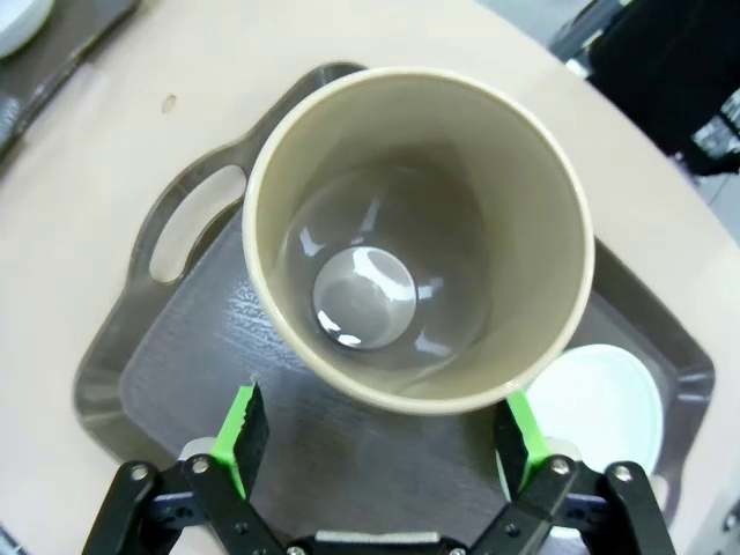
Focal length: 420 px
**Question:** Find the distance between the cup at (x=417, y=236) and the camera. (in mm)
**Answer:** 166

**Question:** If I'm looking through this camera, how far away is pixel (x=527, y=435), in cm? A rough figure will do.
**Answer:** 10

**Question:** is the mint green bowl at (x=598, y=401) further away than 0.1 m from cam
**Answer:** yes

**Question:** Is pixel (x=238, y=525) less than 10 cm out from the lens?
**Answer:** yes

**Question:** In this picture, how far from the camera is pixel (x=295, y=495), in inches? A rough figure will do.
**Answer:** 9

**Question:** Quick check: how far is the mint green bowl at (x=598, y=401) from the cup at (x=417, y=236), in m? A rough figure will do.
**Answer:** 0.17

